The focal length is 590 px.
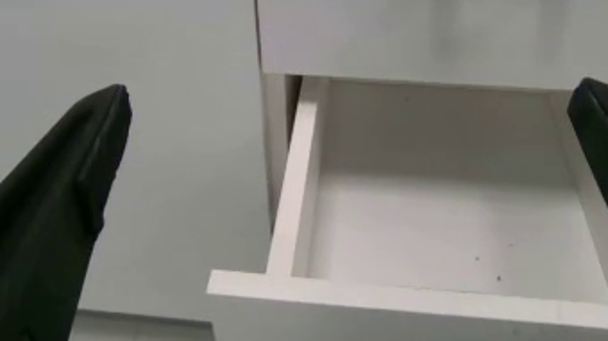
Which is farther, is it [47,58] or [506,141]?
[506,141]

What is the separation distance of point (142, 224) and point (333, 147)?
0.759 feet

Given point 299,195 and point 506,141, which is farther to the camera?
point 506,141

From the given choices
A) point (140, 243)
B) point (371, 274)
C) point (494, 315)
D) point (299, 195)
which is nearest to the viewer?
point (494, 315)

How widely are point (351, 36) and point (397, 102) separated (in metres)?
0.262

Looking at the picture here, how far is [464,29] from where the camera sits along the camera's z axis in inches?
17.86

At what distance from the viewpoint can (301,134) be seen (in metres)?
0.502

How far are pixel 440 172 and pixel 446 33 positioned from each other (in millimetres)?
222

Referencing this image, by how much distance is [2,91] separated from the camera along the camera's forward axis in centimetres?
55.2

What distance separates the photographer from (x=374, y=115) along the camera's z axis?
0.705 metres

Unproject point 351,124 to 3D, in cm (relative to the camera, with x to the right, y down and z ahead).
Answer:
(5.7, -5.6, 69.5)

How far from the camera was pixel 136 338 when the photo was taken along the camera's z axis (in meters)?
0.897

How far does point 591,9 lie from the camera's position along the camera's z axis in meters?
0.432

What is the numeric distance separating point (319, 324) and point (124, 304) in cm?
51.2

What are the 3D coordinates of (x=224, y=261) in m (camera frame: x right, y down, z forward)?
(-0.092, 0.105, 0.695)

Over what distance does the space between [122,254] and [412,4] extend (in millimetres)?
458

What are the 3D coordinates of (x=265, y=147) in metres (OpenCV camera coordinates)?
(-0.036, -0.023, 0.562)

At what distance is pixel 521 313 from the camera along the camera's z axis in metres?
0.331

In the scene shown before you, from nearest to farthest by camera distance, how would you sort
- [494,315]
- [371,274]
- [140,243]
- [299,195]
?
[494,315]
[299,195]
[371,274]
[140,243]

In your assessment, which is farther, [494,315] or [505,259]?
[505,259]

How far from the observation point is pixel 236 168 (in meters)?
0.586

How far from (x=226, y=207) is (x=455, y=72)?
281 millimetres

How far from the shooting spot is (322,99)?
0.572m
